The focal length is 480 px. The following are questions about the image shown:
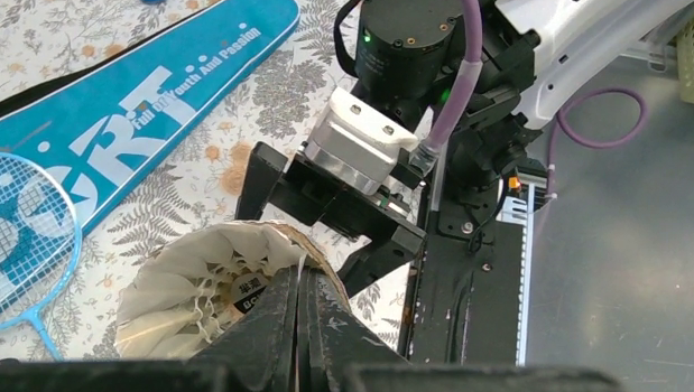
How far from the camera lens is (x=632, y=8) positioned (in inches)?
16.91

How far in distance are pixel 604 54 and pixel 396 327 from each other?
1.128 ft

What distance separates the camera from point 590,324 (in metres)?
0.573

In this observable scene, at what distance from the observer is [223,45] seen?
2.260ft

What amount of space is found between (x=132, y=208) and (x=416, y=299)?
0.368 metres

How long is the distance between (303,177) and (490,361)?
0.359 m

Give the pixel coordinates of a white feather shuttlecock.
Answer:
(187, 292)

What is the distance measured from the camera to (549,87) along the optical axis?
18.98 inches

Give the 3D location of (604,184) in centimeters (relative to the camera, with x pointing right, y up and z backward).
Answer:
(33.8, 1.5, -66.0)

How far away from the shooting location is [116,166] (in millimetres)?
599

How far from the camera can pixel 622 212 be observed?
0.644 m

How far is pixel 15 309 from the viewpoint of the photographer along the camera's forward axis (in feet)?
1.687

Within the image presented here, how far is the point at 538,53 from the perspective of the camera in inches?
14.22

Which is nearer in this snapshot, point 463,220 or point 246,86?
point 463,220

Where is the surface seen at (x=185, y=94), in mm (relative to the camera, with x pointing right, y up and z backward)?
(-222, 138, -651)

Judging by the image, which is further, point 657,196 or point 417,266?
point 657,196

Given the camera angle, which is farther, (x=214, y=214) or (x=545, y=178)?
(x=545, y=178)

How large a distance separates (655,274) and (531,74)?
0.380 meters
